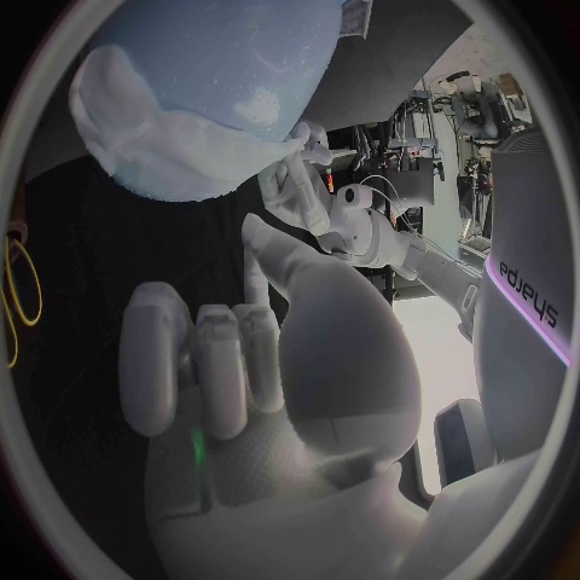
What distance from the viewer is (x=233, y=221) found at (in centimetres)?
96.1

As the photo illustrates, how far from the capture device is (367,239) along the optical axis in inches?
10.90

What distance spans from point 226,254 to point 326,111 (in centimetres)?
75.3

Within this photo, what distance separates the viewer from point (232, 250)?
0.954 metres

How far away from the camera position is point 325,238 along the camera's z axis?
29.2cm

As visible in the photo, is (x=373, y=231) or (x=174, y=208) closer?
(x=373, y=231)

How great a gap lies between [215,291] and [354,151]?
1.416 meters

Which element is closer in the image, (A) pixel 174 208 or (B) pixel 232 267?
(A) pixel 174 208

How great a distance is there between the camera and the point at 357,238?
26.4 centimetres

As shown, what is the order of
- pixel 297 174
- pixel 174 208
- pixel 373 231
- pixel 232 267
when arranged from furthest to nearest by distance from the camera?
pixel 232 267 > pixel 174 208 > pixel 373 231 > pixel 297 174

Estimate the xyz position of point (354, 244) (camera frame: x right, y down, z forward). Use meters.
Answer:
(0.123, -0.065, 0.270)

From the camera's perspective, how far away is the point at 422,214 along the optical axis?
2.021 meters

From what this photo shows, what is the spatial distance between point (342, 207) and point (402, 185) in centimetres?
131.7

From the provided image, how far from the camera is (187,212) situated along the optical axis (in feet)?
2.058

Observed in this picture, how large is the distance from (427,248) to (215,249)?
90.9cm

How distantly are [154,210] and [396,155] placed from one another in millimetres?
1594

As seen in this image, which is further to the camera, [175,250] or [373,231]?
[175,250]

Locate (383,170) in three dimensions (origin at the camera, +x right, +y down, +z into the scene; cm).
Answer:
(45.4, -44.2, 59.7)

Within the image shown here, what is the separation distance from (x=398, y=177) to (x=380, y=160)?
70.3 centimetres

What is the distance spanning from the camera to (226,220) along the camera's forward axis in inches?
35.23

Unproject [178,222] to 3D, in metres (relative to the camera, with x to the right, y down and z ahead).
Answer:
(-0.456, -0.229, 0.582)

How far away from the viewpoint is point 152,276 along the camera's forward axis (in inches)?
18.90

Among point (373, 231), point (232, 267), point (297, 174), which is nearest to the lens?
point (297, 174)
